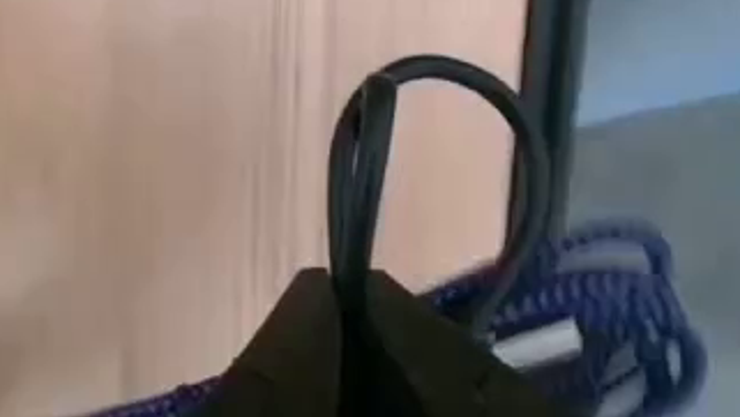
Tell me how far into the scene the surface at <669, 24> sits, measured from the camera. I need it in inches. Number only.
24.0
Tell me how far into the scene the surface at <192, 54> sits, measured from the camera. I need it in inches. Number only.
5.8
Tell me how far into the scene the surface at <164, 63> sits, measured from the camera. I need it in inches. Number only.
5.7
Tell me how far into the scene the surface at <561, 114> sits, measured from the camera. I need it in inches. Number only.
8.1
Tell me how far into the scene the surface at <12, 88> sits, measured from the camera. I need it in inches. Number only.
5.1
